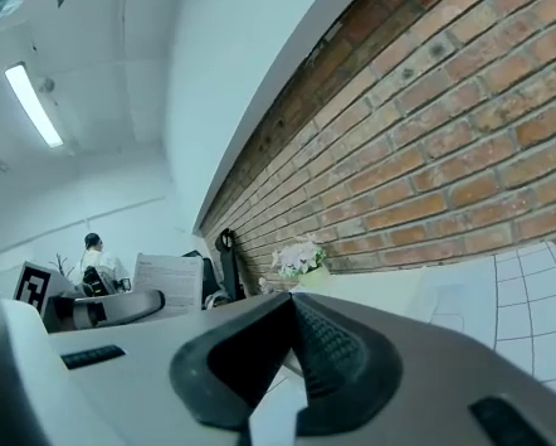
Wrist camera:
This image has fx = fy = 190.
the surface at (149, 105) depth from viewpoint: 201.9 centimeters
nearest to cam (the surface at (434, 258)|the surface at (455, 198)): the surface at (455, 198)
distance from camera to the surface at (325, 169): 60.1 centimeters
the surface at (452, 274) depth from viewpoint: 33.0 centimeters
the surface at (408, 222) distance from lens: 43.5 centimeters
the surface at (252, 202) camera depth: 112.0 centimeters
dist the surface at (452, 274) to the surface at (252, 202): 98.9 centimeters
